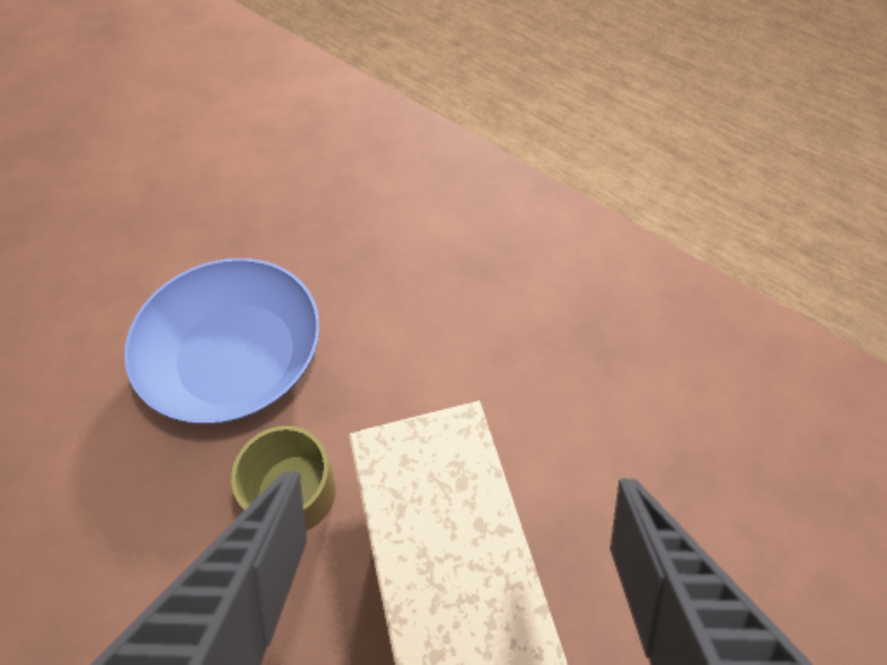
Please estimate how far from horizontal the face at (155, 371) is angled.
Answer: 45 degrees
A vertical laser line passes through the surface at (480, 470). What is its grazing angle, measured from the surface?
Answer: 90 degrees
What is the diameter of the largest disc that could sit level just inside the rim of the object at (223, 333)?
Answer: 10 cm
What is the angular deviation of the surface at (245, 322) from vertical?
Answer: 90 degrees
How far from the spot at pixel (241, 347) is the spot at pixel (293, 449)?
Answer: 8 cm
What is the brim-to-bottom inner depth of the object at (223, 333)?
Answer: 2 cm
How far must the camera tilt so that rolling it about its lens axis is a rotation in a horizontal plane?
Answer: 31 degrees
